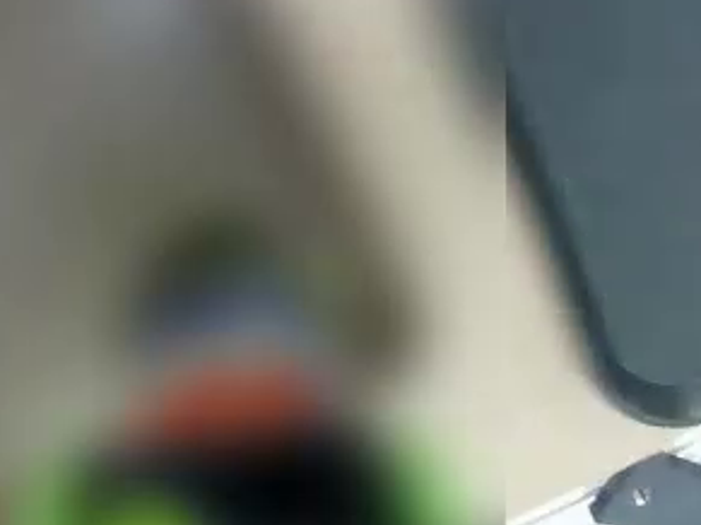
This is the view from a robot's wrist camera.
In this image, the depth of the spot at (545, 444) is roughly 36.7 cm.
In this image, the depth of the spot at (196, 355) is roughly 32.8 cm.
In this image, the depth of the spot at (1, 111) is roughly 27.9 cm.
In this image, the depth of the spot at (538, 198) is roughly 31.6 cm.
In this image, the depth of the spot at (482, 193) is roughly 31.5 cm.
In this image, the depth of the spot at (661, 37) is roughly 29.5 cm.
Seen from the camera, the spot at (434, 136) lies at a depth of 30.3 cm.
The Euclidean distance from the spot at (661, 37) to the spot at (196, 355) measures 20.9 cm.
